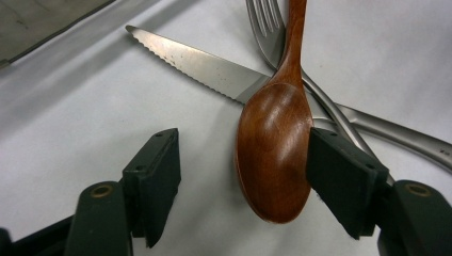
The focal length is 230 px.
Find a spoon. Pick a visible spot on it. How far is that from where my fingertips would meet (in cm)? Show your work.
Where the fingertips would meet: at (245, 143), depth ≈ 11.4 cm
Spoon: at (275, 122), depth ≈ 9.2 cm
Ahead = object depth - fingertip depth = 9.2 - 11.4 = -2.2 cm
Right of the fingertips ≈ 1.0 cm
Down from the fingertips ≈ -1.0 cm
Total distance = √(ahead² + right² + down²) = √((-2.2)² + 1.0² + (-1.0)²) = 2.6 cm
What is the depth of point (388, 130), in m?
0.142
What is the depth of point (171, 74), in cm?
11.5
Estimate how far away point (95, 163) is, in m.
0.098
